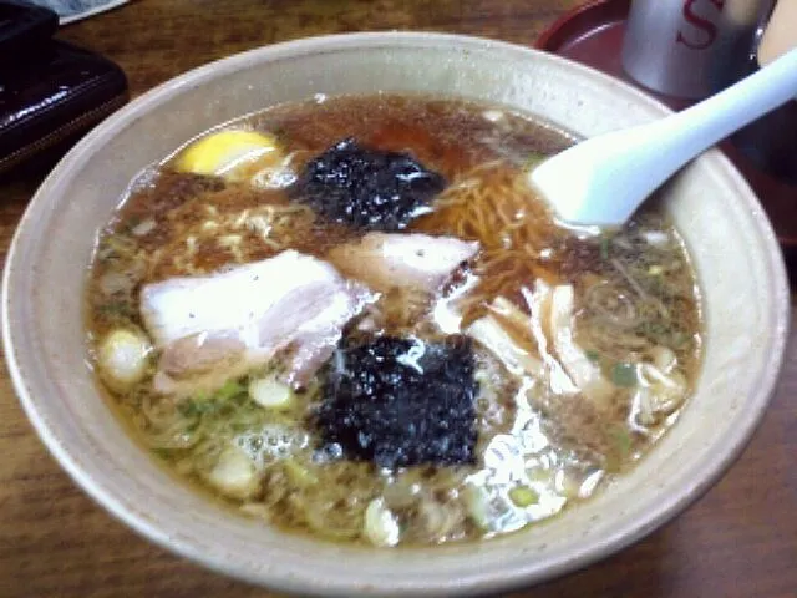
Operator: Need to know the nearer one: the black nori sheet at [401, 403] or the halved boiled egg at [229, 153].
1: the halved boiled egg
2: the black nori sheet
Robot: 2
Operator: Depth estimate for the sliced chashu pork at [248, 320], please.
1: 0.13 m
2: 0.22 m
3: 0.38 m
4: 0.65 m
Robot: 3
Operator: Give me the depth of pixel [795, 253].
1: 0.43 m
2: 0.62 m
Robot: 1
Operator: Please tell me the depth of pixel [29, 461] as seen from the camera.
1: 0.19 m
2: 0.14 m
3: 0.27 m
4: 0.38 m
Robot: 4
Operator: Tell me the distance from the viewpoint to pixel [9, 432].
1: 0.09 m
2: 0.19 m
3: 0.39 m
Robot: 3
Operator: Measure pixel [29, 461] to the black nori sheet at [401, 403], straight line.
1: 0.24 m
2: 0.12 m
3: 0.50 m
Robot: 2
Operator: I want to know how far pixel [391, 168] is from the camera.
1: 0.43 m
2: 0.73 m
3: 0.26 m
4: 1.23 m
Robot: 1
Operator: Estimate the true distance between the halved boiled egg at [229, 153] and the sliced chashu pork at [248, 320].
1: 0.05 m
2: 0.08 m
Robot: 2
